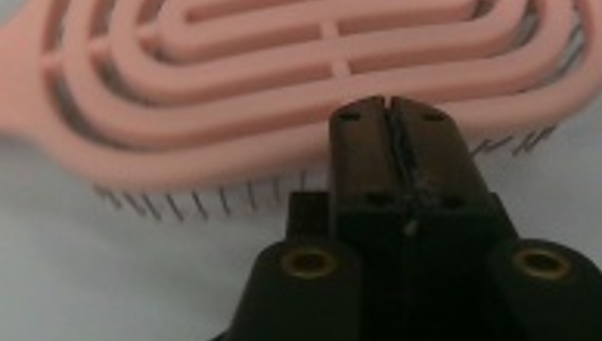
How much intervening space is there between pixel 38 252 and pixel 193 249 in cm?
3.2

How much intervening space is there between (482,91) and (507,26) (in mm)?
14

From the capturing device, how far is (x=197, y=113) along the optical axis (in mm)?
95

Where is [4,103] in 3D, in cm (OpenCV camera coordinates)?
(-4.6, -1.1, 10.5)

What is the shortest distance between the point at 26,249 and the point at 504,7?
105mm

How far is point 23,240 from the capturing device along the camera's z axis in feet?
0.469

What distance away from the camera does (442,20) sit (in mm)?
110

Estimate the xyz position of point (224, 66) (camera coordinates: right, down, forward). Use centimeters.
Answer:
(-1.1, -1.5, 9.8)

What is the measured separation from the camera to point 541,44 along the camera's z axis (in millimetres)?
107

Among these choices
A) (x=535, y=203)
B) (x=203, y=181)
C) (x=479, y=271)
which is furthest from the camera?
(x=535, y=203)

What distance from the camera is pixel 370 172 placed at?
80mm

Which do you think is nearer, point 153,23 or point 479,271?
point 479,271

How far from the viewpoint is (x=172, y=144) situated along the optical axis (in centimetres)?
9.6

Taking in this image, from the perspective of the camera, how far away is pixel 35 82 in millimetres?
103

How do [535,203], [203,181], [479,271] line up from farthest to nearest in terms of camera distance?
[535,203]
[203,181]
[479,271]

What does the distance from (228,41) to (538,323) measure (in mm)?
61

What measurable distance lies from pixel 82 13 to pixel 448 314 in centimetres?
7.0

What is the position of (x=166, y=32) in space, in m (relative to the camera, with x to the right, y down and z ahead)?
(-0.020, -0.021, 0.100)

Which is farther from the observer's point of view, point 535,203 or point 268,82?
point 535,203

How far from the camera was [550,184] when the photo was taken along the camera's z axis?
5.71 inches

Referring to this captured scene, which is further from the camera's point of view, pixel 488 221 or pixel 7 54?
pixel 7 54

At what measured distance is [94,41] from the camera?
0.333 feet

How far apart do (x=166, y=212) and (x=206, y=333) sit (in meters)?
0.027
